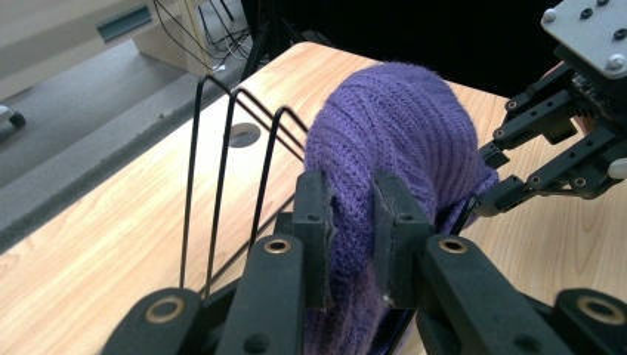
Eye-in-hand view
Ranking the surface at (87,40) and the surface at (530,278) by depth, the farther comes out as the surface at (87,40).
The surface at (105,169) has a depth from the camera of 1186 mm.
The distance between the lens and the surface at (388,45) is 1360 mm.
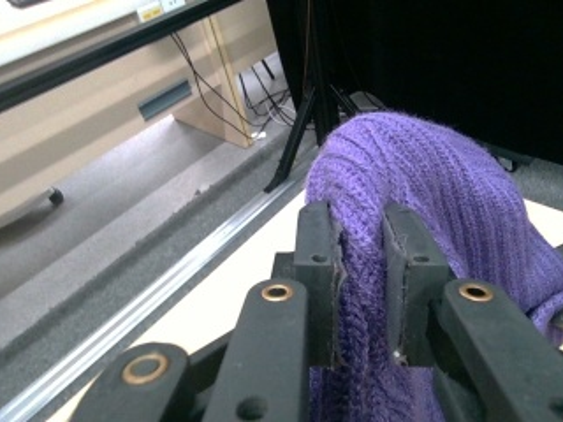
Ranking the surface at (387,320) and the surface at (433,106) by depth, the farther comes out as the surface at (433,106).
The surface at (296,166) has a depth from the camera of 1567 mm.
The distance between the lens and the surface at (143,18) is 1195 mm.
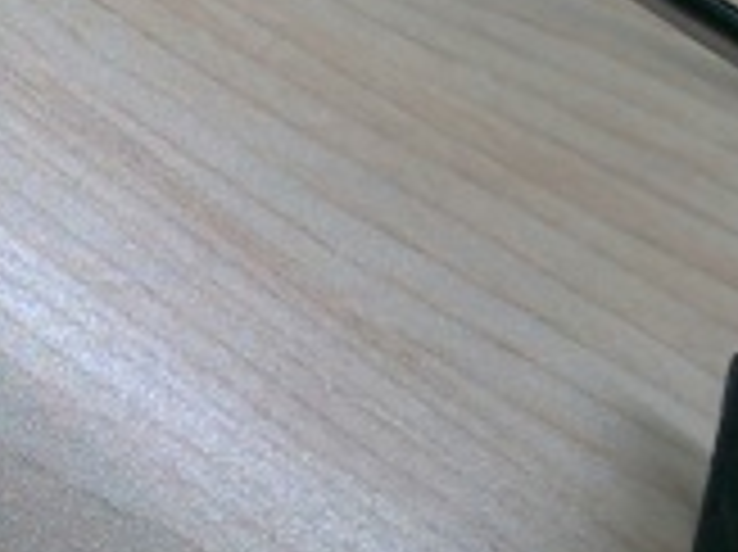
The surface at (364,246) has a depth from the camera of 114 mm.
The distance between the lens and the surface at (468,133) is 122 mm.
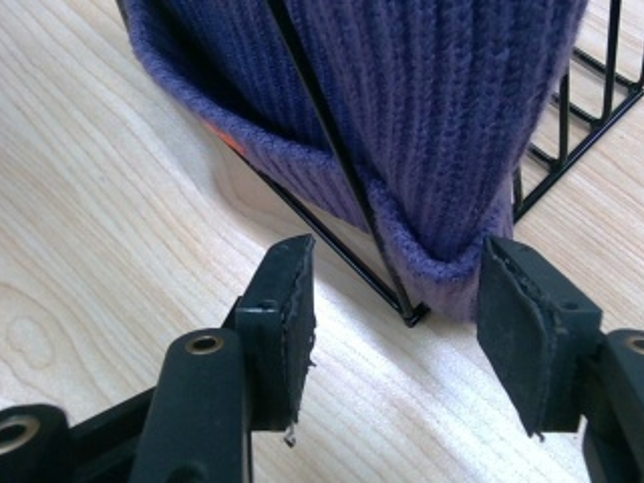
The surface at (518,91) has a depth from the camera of 76 mm.
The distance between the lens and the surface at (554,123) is 189 mm.
